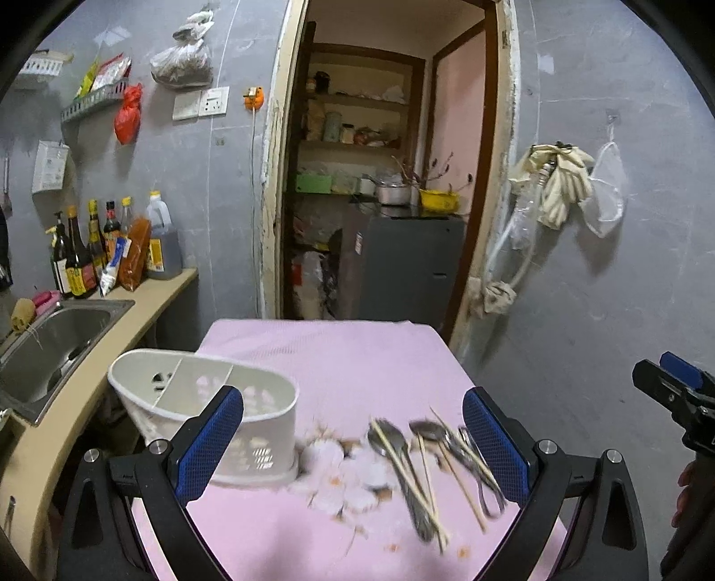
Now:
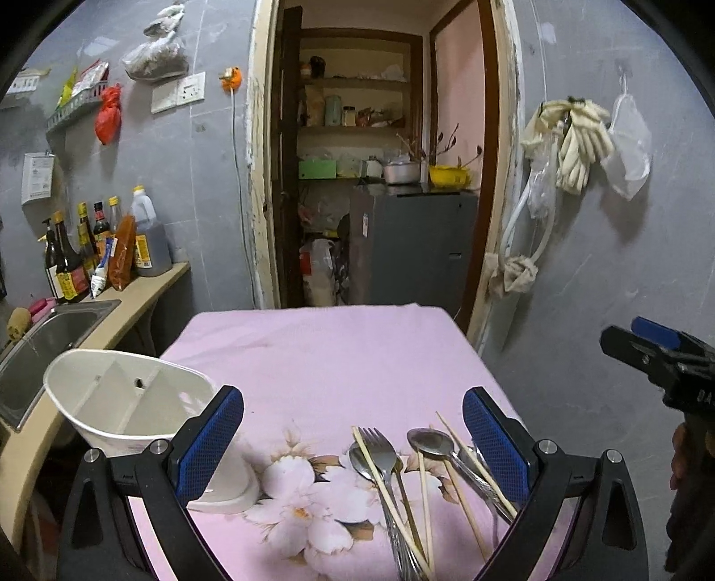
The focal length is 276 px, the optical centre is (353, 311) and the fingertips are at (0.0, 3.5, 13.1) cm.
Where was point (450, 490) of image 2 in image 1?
[444, 464]
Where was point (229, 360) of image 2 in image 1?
[258, 363]
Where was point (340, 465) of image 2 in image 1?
[361, 446]
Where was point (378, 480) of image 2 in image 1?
[394, 456]
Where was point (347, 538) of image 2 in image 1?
[374, 499]
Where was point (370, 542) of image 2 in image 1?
[390, 502]
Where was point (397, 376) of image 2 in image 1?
[397, 379]
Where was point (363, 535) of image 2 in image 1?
[385, 497]
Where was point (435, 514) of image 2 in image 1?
[435, 480]
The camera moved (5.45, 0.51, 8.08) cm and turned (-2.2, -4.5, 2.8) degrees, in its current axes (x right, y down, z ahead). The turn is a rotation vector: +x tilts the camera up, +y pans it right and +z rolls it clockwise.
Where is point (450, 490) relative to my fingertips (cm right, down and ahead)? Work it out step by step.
Same point in image 1: (444, 464)
Lens distortion: too large to triangulate
Depth by eye ≈ 20.3 cm
Right of the camera ≈ 8.9 cm
Down from the camera ≈ 16.5 cm
From the fingertips = (right, down, depth) − fingertips = (8.9, 16.5, 20.3) − (0.0, 3.5, 13.1) = (8.9, 13.0, 7.2) cm
Between the fingers? no
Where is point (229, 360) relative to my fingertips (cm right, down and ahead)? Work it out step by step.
Same point in image 1: (258, 363)
Lens distortion: too large to triangulate
Depth by eye ≈ 33.8 cm
Right of the camera ≈ -16.5 cm
Down from the camera ≈ 6.5 cm
From the fingertips = (right, down, depth) − fingertips = (-16.5, 6.5, 33.8) − (0.0, 3.5, 13.1) = (-16.5, 3.0, 20.7) cm
Between the fingers? no
